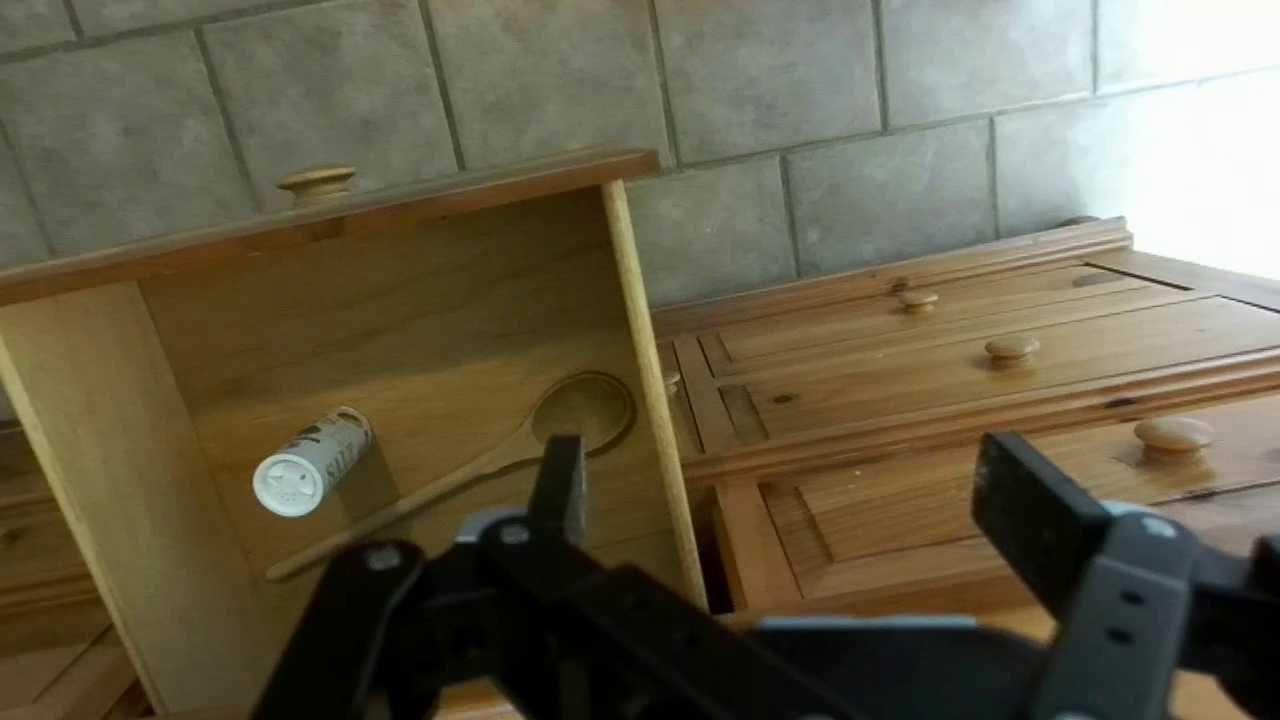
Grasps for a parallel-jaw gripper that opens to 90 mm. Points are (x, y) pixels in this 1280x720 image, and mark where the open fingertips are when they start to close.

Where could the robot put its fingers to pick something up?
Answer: [[267, 433], [345, 499]]

